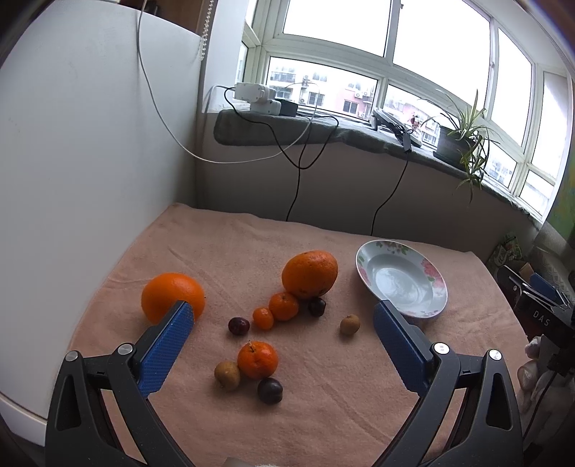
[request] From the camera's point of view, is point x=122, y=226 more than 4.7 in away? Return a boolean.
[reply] true
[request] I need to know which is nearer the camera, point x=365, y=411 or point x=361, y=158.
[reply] point x=365, y=411
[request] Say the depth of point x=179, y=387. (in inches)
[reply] ~6.6 in
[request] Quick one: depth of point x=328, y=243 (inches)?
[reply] ~16.2 in
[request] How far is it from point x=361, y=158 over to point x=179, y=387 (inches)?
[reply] ~22.2 in
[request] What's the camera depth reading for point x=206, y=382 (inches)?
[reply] ~7.2 in
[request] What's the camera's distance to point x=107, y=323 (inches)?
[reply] ~7.8 in
